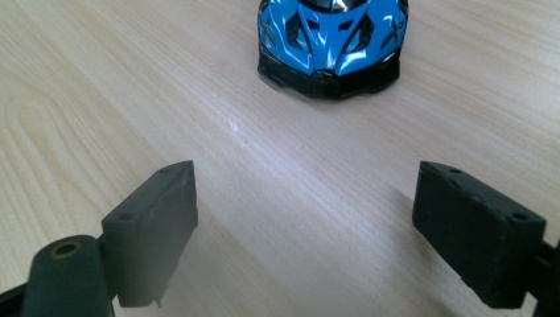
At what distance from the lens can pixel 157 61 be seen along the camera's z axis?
15.8 centimetres

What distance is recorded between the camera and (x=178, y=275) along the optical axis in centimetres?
10.7

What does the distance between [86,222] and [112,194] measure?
0.015 meters

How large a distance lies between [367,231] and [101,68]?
0.538ft

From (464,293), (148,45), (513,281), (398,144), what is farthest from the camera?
(148,45)

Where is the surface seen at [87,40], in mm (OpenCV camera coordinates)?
(-117, -72, 173)

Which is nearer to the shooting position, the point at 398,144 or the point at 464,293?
the point at 464,293

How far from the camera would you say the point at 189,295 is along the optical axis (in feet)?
0.340

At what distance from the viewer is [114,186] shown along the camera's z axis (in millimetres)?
127

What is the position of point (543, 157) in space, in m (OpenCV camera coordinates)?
(0.104, 0.000, 0.112)

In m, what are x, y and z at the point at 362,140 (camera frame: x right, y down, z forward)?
(0.036, -0.007, 0.124)

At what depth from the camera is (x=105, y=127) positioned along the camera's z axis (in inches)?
5.56

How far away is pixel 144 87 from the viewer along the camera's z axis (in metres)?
0.151

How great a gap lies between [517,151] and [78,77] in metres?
0.217

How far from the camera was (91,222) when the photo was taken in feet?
0.393

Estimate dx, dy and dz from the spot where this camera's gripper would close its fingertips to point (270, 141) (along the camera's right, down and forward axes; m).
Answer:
(-0.013, -0.014, 0.016)

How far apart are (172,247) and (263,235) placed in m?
0.040

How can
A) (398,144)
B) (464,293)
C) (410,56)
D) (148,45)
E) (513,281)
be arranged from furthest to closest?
(148,45)
(410,56)
(398,144)
(464,293)
(513,281)

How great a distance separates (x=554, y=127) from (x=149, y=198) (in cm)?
15.4

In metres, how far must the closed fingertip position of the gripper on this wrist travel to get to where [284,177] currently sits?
0.010

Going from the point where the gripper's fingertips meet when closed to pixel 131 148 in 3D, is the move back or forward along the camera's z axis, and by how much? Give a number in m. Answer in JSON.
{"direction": "forward", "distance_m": 0.022}

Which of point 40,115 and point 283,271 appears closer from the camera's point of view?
point 283,271

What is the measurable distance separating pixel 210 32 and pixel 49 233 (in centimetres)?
12.7

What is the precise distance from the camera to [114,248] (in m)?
0.061

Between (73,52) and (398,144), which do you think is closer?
(398,144)

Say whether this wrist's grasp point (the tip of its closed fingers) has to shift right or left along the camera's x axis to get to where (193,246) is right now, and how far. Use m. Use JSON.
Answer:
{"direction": "left", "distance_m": 0.042}

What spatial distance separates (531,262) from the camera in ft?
0.197
